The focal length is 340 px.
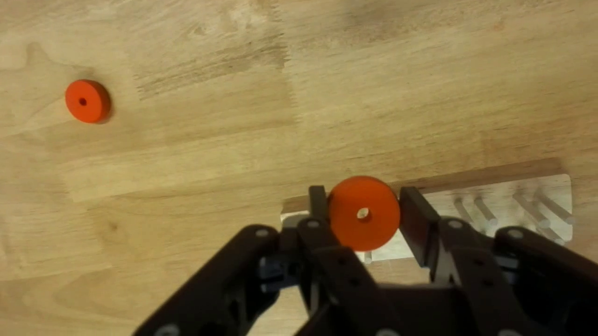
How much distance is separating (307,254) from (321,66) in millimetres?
184

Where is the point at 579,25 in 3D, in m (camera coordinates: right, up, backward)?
(0.182, 0.094, -0.223)

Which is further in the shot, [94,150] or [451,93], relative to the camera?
[94,150]

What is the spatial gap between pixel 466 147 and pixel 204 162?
21.4 cm

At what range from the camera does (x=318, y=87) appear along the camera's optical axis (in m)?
0.265

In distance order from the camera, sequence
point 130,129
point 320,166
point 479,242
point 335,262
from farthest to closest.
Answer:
1. point 130,129
2. point 320,166
3. point 479,242
4. point 335,262

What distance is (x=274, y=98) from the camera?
0.897 feet

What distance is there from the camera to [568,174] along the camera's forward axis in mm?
251

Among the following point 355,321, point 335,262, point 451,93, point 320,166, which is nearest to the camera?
point 355,321

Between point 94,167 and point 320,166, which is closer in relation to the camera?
point 320,166

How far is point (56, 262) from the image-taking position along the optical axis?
14.48 inches

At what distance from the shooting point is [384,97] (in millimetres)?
258

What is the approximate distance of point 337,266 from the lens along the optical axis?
0.095m

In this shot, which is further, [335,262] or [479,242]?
[479,242]

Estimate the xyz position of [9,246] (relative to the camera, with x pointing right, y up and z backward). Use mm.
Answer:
(-317, -84, -374)

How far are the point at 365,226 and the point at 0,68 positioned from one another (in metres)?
0.355

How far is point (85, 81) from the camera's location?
28.8 cm

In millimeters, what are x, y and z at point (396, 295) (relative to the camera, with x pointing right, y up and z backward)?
(26, -33, -91)

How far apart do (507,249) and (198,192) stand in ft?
0.834

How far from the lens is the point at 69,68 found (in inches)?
11.72

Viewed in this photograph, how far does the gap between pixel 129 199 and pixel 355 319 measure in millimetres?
308

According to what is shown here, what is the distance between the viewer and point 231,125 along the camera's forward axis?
0.286m

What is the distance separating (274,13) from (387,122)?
118 mm
